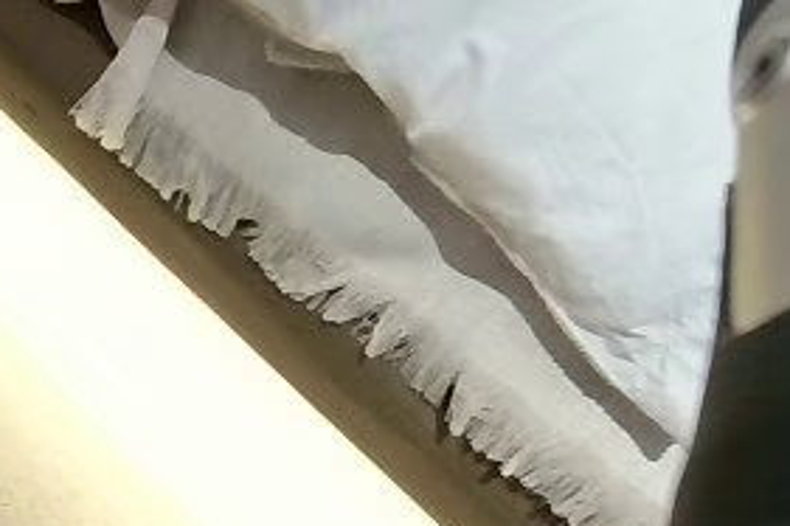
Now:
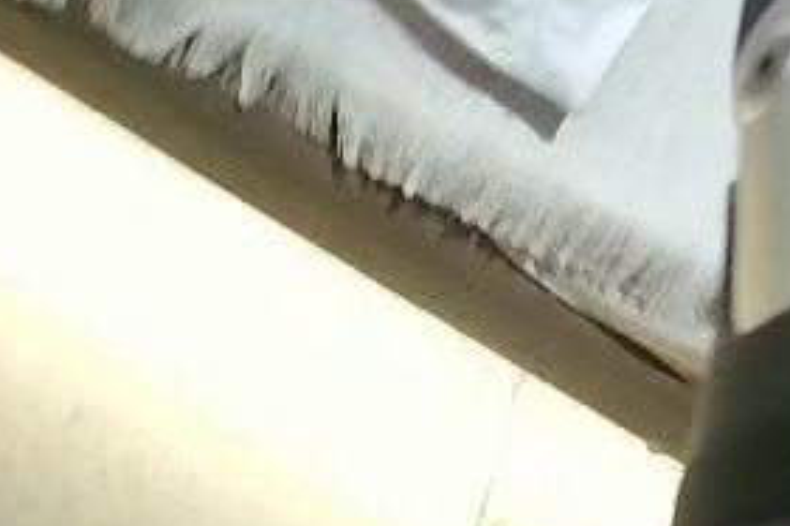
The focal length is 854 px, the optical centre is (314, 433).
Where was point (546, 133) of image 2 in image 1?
[651, 454]
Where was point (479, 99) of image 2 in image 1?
[593, 409]
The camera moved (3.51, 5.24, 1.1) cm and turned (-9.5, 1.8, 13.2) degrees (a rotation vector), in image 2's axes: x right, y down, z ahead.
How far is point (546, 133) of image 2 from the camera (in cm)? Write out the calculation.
Same point in image 1: (651, 454)
Lens distortion: small
Without the rotation = (651, 454) rotated by (9.5, -1.8, -13.2) degrees = (606, 238)
Shift in y = 238 - 133 = 105 px
Pixels from centre = 238 - 433 = -195 px
Depth = (focal length * move down - pixels from centre * move ahead) / shift = (854 * 5.24 - (-195) * 1.1) / 105 = (4474.96 - (-214.5)) / 105 = 4689.46 / 105 = 44.7 cm
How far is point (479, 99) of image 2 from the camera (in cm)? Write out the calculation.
Same point in image 1: (593, 409)
Lens distortion: small
Without the rotation = (593, 409) rotated by (9.5, -1.8, -13.2) degrees = (541, 206)
Shift in y = 206 - 99 = 107 px
Pixels from centre = 206 - 433 = -227 px
Depth = (focal length * move down - pixels from centre * move ahead) / shift = (854 * 5.24 - (-227) * 1.1) / 107 = (4474.96 - (-249.7)) / 107 = 4724.66 / 107 = 44.2 cm
